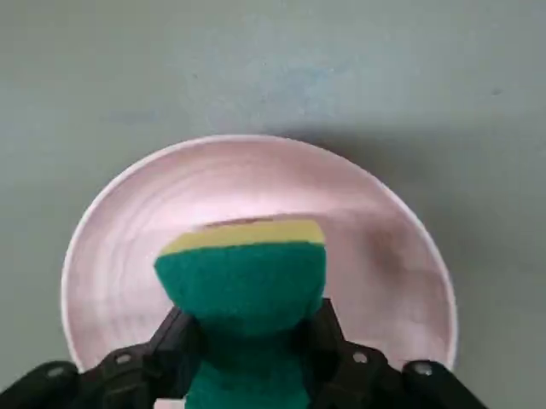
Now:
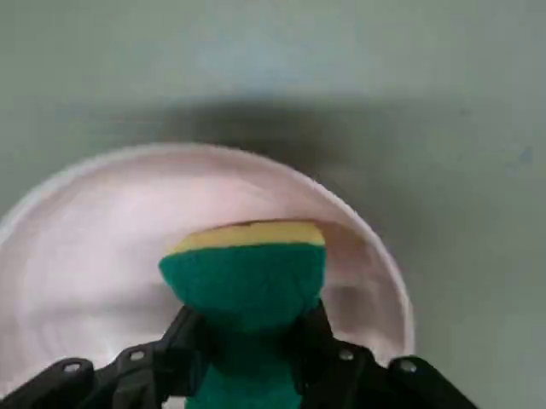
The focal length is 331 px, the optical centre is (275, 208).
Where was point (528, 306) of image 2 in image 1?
out of view
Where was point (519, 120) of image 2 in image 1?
out of view
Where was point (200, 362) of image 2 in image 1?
on the gripper
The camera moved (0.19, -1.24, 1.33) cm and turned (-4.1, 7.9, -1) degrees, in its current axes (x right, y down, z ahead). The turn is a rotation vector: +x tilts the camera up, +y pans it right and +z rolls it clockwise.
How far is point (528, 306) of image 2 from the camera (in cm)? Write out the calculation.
In image 1: out of view, so can't triangulate
Depth ≈ 17.1 cm
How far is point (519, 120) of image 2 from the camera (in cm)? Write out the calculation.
In image 1: out of view, so can't triangulate
Depth ≈ 14.4 cm
